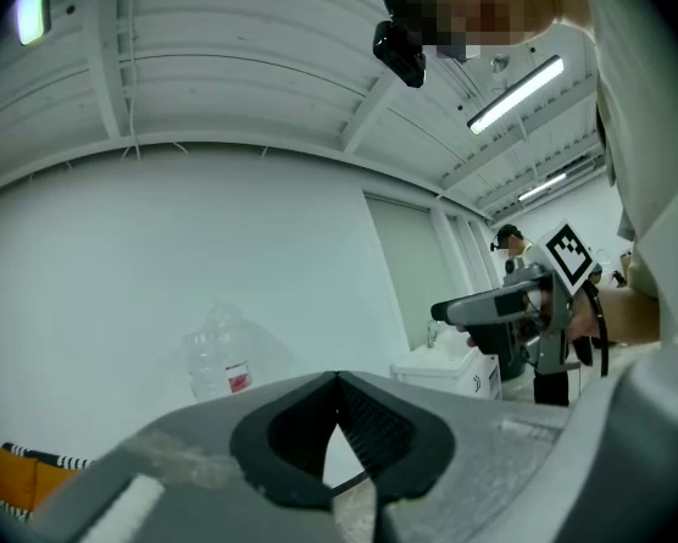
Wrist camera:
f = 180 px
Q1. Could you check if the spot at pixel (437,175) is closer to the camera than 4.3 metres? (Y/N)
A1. Y.

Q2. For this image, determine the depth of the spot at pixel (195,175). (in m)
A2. The camera is 1.055 metres from the spot at pixel (195,175).

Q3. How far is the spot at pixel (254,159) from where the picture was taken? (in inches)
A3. About 52.4 inches from the camera.

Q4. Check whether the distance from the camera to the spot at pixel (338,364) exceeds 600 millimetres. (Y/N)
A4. Y.

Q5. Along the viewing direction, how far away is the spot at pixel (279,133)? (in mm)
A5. Somewhere near 1246 millimetres.

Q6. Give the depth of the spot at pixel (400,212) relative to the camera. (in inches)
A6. It's roughly 88.1 inches from the lens.

